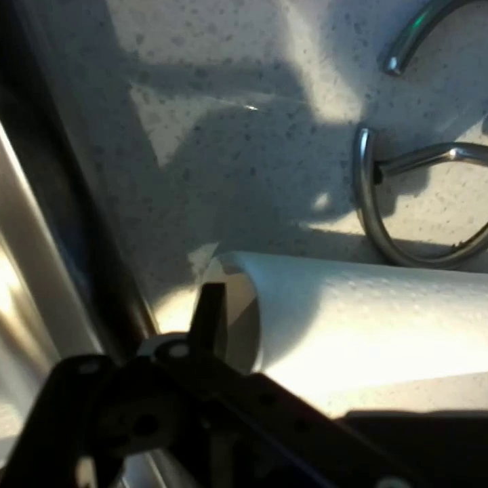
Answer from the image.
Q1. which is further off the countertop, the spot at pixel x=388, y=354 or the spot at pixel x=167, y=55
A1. The spot at pixel x=388, y=354

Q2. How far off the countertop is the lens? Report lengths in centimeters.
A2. 15.6 centimetres

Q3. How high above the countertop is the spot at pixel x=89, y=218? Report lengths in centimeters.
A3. 3.3 centimetres

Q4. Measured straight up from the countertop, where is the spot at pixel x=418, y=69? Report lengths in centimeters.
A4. 0.0 centimetres

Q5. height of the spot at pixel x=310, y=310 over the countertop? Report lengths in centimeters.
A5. 3.8 centimetres

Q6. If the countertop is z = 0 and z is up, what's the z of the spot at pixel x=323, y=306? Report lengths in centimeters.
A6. 3.8 centimetres

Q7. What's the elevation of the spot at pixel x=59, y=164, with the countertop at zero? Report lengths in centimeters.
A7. 3.3 centimetres

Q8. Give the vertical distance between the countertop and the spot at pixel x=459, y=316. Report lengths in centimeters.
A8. 4.7 centimetres

